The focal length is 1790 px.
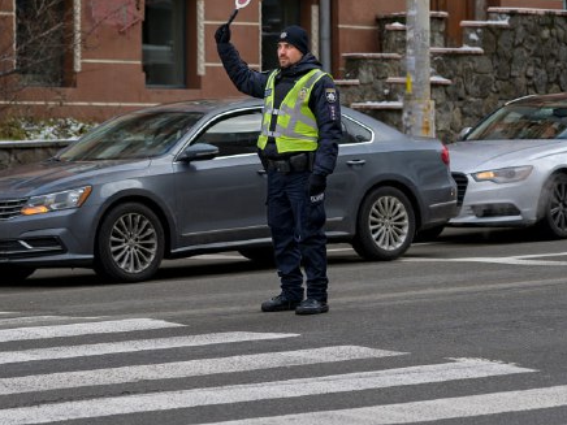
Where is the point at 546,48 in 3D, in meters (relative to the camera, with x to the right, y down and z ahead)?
(4.23, -2.63, 28.56)

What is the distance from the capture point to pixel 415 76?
21.3m

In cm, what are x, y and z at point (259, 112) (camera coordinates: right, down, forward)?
(-21, -89, 1595)

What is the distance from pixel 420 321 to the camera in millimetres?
11208

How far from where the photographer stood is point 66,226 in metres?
14.6

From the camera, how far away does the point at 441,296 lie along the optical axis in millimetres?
12627

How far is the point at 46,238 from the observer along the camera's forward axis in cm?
1460

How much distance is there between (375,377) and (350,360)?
1.92ft

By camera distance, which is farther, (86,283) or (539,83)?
(539,83)

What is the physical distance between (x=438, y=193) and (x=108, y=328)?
6.32 metres

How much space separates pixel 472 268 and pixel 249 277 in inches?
74.7

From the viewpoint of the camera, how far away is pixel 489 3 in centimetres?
3077

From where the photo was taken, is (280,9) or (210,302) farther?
(280,9)

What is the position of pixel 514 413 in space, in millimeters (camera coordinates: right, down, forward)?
(1033, 903, 8009)

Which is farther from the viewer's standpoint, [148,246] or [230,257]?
[230,257]

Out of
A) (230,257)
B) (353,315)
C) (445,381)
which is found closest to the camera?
(445,381)

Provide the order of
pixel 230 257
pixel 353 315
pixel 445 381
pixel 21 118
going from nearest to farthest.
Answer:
pixel 445 381, pixel 353 315, pixel 230 257, pixel 21 118

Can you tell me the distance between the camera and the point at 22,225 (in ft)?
48.0

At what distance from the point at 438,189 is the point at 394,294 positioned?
403 cm

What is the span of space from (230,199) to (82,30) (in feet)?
36.9

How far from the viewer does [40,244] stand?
47.9 ft

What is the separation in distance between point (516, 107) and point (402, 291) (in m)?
7.57

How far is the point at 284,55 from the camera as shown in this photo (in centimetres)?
1208
